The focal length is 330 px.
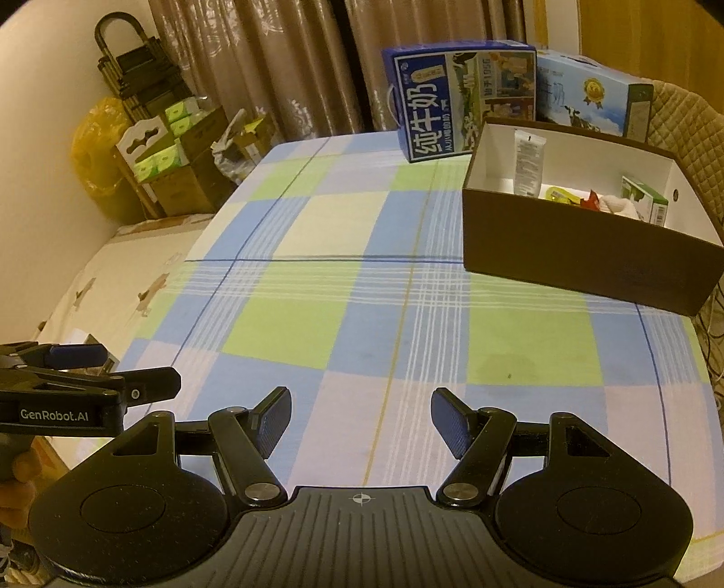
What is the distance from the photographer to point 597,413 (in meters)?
0.26

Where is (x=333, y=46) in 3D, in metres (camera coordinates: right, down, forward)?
(-0.129, -1.240, 1.216)

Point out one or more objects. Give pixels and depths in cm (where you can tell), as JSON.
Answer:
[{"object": "small green-and-white carton", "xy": [645, 199]}, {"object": "white tube", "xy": [528, 165], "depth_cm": 37.7}]

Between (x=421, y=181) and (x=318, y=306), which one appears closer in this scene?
(x=318, y=306)

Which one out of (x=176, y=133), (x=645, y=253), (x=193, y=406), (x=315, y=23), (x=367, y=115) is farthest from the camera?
(x=367, y=115)

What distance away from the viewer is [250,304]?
18.02 inches

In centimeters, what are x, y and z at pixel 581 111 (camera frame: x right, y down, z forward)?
(41.4, -37.9, 45.2)

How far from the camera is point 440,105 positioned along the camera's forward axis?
0.52 meters

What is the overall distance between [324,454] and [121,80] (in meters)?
2.04

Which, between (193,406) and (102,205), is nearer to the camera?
(193,406)

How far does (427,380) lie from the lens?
331mm

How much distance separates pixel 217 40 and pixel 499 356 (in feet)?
6.61

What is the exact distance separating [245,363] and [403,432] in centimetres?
20.6

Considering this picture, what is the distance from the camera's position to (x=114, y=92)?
1.12 m

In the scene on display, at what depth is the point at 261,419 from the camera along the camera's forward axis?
9.4cm

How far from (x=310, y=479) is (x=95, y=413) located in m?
0.21

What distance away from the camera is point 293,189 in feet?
2.10

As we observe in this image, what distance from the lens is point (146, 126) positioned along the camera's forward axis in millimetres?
1241
